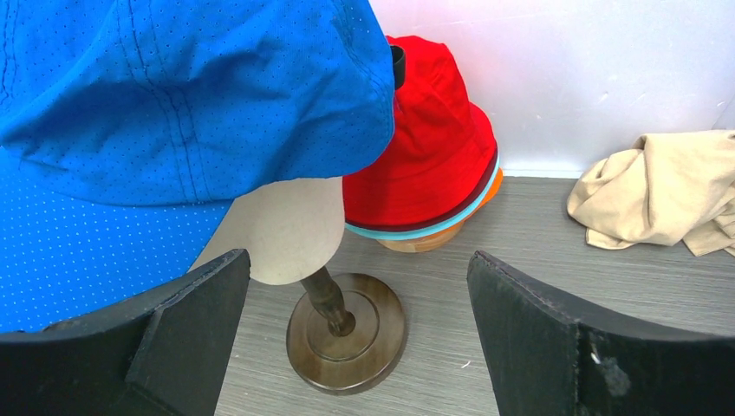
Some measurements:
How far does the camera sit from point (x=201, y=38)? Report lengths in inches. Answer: 5 inches.
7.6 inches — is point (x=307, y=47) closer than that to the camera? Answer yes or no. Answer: Yes.
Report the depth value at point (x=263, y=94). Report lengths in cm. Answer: 15 centimeters.
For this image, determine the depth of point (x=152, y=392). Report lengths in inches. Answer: 3 inches.
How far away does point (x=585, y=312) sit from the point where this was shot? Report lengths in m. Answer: 0.08 meters.
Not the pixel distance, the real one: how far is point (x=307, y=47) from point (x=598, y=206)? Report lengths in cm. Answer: 46 centimeters.
